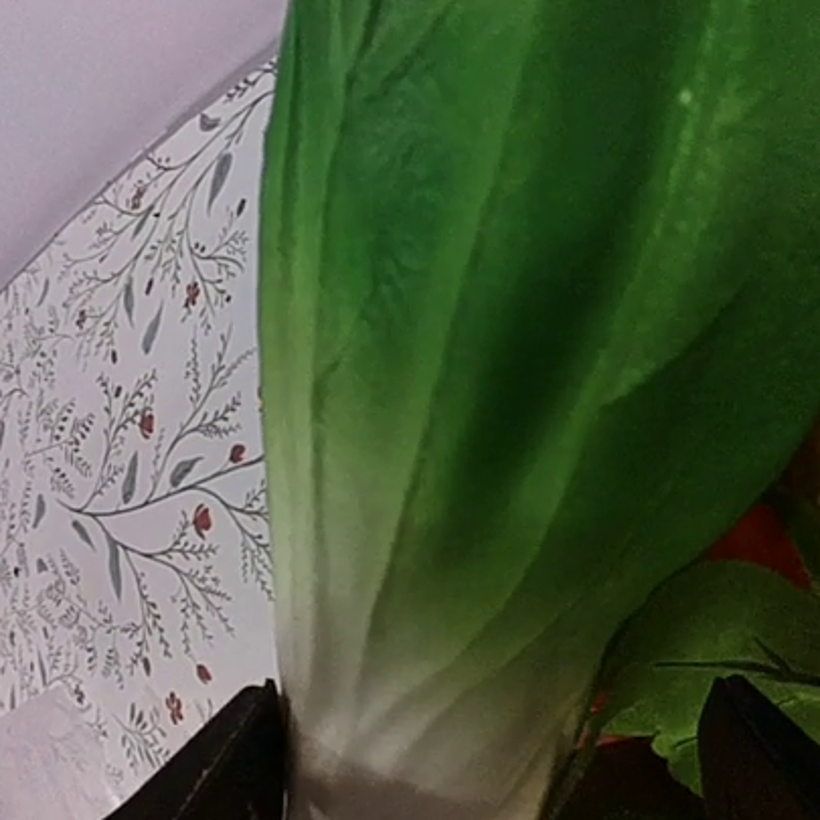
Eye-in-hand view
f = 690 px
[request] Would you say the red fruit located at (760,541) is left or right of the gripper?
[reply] right
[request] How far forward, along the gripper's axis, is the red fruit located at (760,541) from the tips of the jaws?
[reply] ~0.018m
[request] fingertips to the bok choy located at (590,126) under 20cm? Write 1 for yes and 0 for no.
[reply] 1
